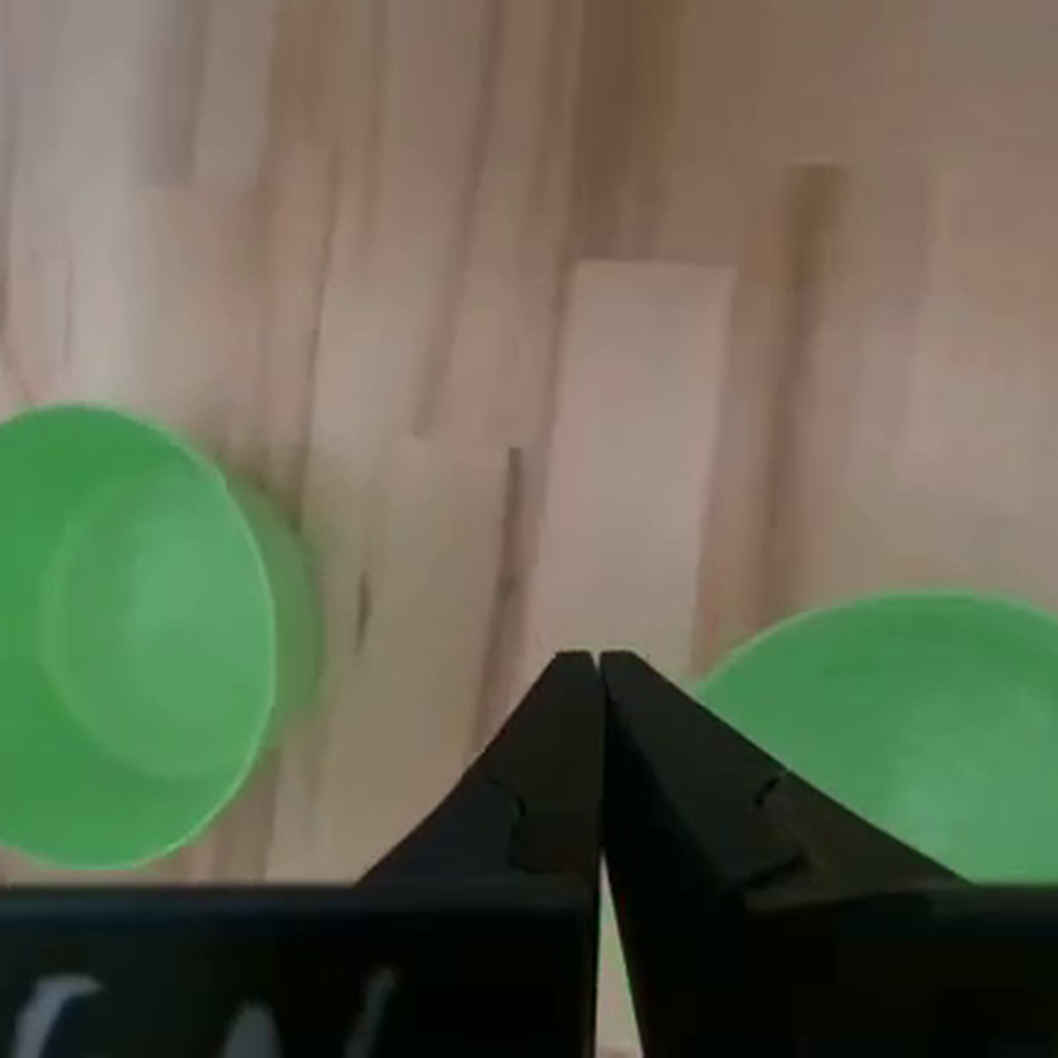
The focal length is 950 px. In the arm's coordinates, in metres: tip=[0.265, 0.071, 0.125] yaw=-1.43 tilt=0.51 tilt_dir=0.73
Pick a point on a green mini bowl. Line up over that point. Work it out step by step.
Green mini bowl: at (101, 603)
Where the gripper would land: (720, 647)
Gap right in the picture ≈ -0.183 m
Gap up in the picture ≈ 0.012 m
Picture right, in the arm's axes = (cos(yaw), sin(yaw)) = (cos(-1.43), sin(-1.43)) = (0.140, -0.990)
Picture up, in the arm's axes = (-sin(yaw), cos(yaw)) = (0.990, 0.140)
Move = gap right × picture right + gap up × picture up = -0.183 × (0.140, -0.990) + 0.012 × (0.990, 0.140) = (-0.014, 0.183) m
Target = tip + move = (0.265, 0.071) + (-0.014, 0.183) = (0.251, 0.254) m
Distance to move = √((-0.014)² + 0.183²) = 0.184 m
Lined up before moving (within 0.02 m)? 0.184 ≥ 0.02, so no
